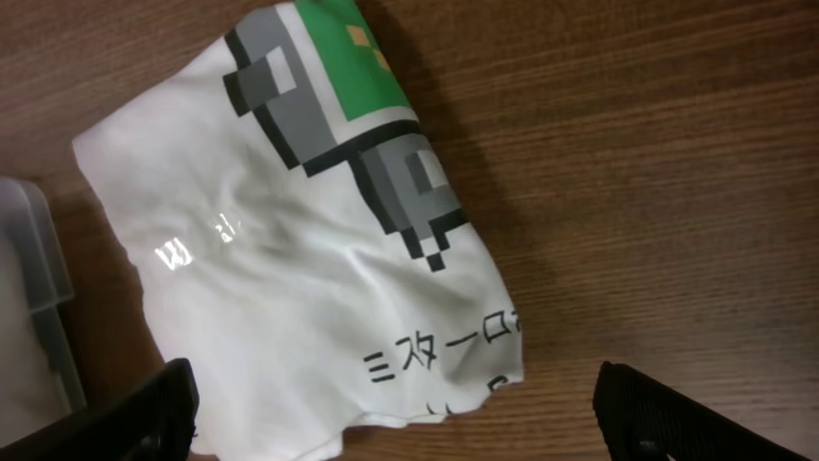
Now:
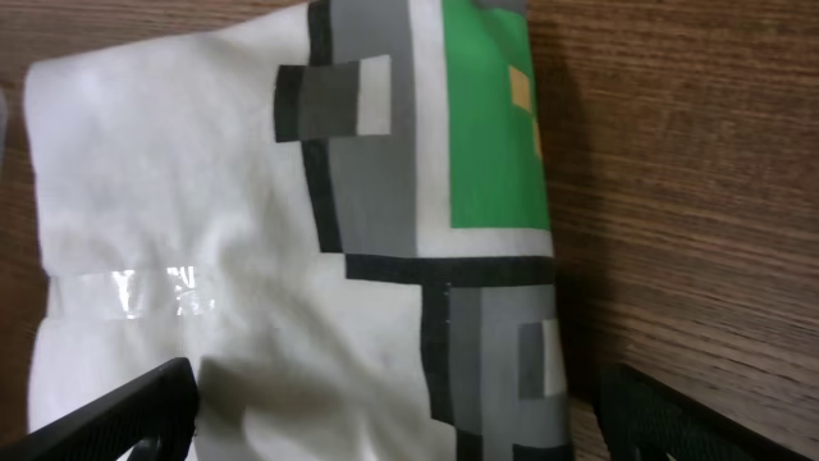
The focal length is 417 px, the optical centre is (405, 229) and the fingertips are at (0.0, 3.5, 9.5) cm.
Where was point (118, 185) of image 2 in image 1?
[156, 186]
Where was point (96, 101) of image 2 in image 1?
[124, 143]
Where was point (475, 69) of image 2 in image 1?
[326, 34]
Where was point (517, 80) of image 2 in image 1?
[354, 31]
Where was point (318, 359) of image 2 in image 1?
[311, 228]
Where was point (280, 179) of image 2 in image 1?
[249, 137]
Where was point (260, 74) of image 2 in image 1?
[214, 85]
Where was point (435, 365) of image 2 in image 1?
[372, 199]
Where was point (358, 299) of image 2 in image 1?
[319, 185]
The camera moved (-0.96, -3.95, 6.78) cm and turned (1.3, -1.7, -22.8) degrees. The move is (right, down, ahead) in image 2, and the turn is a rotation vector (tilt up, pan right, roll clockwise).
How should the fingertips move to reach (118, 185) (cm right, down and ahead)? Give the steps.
Same point in image 1: (156, 186)
Lens distortion: small
Without the rotation = (156, 186) rotated by (-1.3, 1.7, 22.8) degrees = (207, 107)
Disparity in x = 207 - 118 = 89 px
Pixels from centre = 207 - 405 = -198 px
Depth = (focal length × move right - pixels from centre × move ahead) / disparity = (417 × (-0.96) - (-198) × 6.78) / 89 = (-400.32 - (-1342.44)) / 89 = 942.12 / 89 = 10.6 cm
Right of the camera = (x - centre x) × depth / focal length = (118 - 405) × 10.6 / 417 = -7.3 cm
Down from the camera = (y - centre y) × depth / focal length = (185 - 229) × 10.6 / 417 = -1.1 cm
Offset = (right, down, depth) - fingertips = (-7.3, -1.1, 10.6) - (0.0, 3.5, 9.5) = (-7.3, -4.6, 1.1) cm
Between the fingers? no
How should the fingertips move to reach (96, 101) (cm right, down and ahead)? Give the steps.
Same point in image 1: (124, 143)
Lens distortion: small
Without the rotation = (124, 143) rotated by (-1.3, 1.7, 22.8) degrees = (195, 57)
Disparity in x = 195 - 96 = 99 px
Pixels from centre = 195 - 405 = -210 px
Depth = (focal length × move right - pixels from centre × move ahead) / disparity = (417 × (-0.96) - (-210) × 6.78) / 99 = (-400.32 - (-1423.8)) / 99 = 1023.48 / 99 = 10.3 cm
Right of the camera = (x - centre x) × depth / focal length = (96 - 405) × 10.3 / 417 = -7.6 cm
Down from the camera = (y - centre y) × depth / focal length = (101 - 229) × 10.3 / 417 = -3.2 cm
Offset = (right, down, depth) - fingertips = (-7.6, -3.2, 10.3) - (0.0, 3.5, 9.5) = (-7.6, -6.7, 0.8) cm
Between the fingers? no
